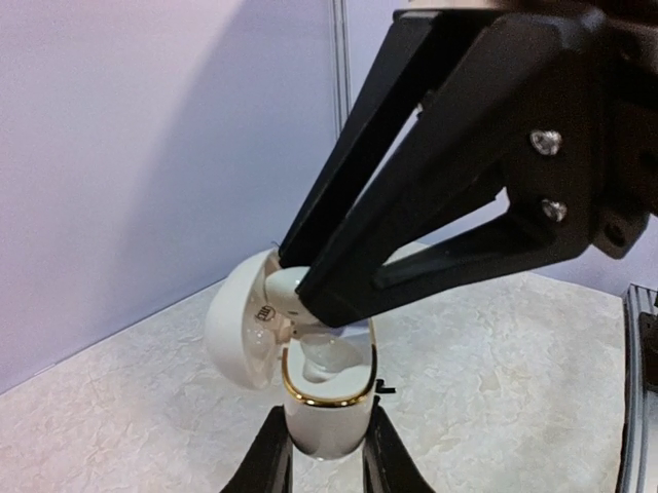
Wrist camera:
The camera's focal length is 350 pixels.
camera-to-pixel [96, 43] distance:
15.5 inches
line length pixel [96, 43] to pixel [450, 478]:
28.4 inches
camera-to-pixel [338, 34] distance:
30.4 inches
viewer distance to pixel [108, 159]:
18.3 inches
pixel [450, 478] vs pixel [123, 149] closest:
pixel [450, 478]
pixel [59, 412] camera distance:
13.4 inches
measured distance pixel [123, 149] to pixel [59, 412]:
16.0 inches
